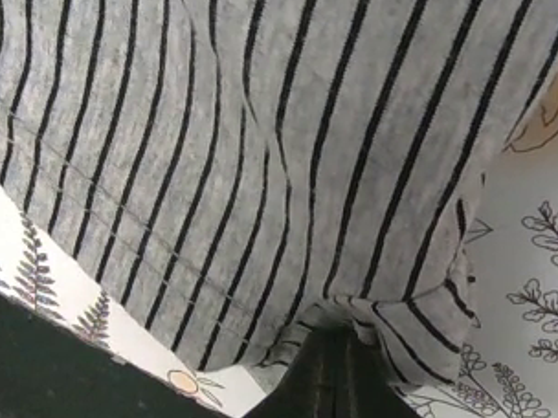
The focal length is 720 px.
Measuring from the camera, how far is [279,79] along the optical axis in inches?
4.67

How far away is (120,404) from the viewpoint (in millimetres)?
203

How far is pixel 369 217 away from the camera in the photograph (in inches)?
4.85

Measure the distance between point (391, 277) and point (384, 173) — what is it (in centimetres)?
2.0

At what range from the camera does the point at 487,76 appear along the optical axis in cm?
10.4

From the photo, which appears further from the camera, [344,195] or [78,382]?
[78,382]

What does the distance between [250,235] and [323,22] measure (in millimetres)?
48

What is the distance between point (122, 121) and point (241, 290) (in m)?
0.041

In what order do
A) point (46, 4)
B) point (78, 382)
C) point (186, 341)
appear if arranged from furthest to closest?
point (78, 382), point (186, 341), point (46, 4)

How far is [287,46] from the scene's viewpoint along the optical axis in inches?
4.53

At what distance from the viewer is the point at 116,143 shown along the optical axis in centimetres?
14.7

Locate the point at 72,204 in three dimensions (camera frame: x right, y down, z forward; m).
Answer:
(-0.045, -0.001, 0.162)

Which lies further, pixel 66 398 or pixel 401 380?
pixel 66 398

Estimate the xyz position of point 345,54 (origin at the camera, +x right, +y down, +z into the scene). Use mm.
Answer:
(10, -24, 111)

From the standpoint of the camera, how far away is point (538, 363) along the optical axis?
0.132 m

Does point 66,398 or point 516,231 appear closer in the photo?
point 516,231

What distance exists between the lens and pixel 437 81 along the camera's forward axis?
10.7 centimetres

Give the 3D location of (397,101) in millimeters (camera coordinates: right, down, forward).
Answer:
(18, -17, 111)

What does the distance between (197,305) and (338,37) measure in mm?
73

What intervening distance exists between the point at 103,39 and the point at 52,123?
0.084 ft

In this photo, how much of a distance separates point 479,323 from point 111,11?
87 millimetres

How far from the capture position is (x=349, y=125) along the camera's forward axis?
0.117 metres

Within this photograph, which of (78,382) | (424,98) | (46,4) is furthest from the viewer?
(78,382)
